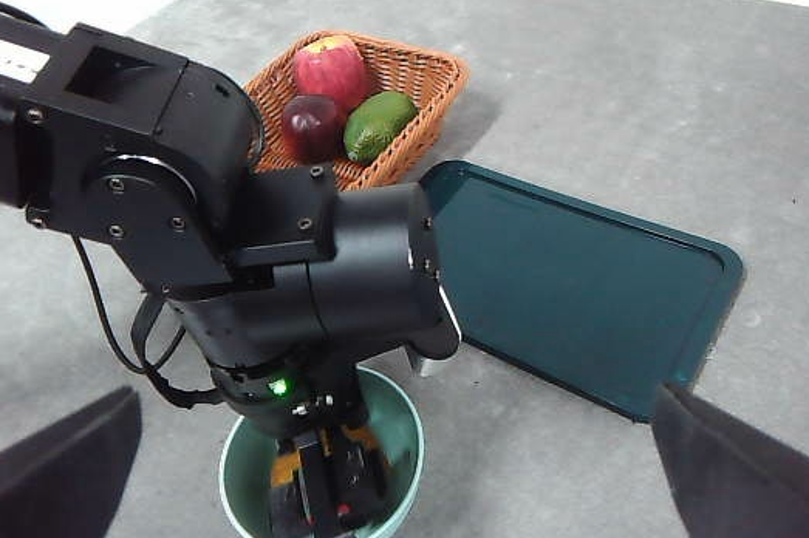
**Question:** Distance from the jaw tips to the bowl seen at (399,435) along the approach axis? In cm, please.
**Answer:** Around 25.2 cm.

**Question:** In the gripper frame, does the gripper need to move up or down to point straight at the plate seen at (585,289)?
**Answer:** Down.

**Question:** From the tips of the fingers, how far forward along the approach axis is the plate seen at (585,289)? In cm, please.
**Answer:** Around 36.3 cm.

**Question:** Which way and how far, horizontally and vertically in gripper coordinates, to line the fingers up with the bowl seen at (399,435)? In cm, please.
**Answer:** Right: 0.2 cm, down: 19.6 cm.

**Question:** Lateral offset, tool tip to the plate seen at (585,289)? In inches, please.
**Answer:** Right: 5.5 in.

